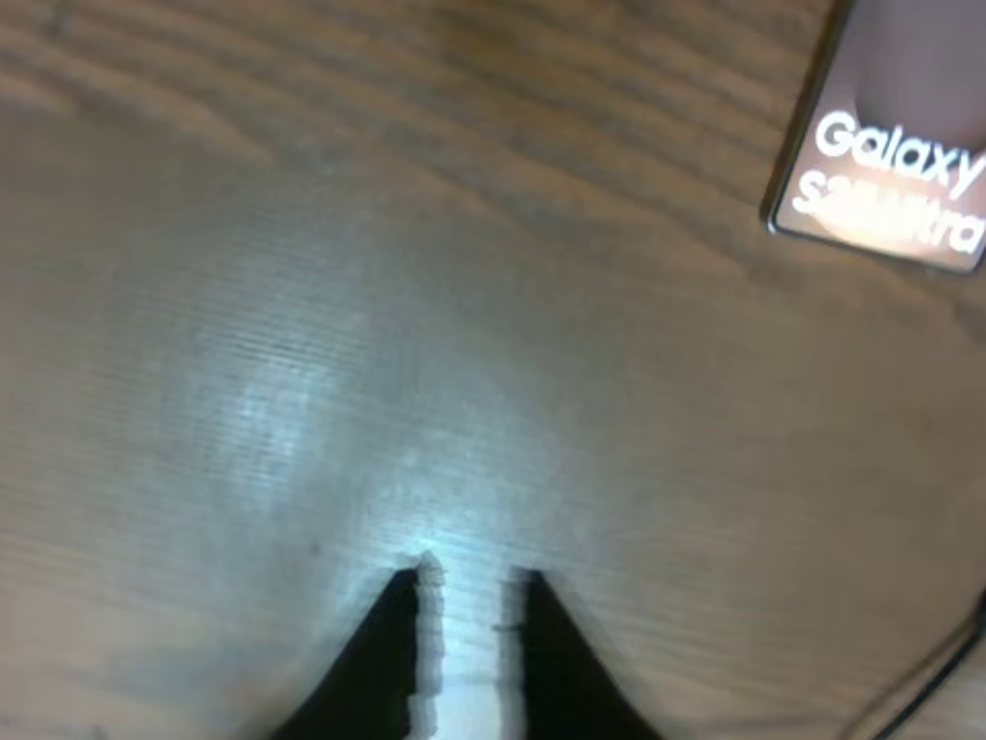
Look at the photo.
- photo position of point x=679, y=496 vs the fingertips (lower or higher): higher
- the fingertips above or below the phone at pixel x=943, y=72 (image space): below
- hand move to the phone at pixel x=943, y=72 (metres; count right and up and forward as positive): (+0.145, +0.065, +0.150)
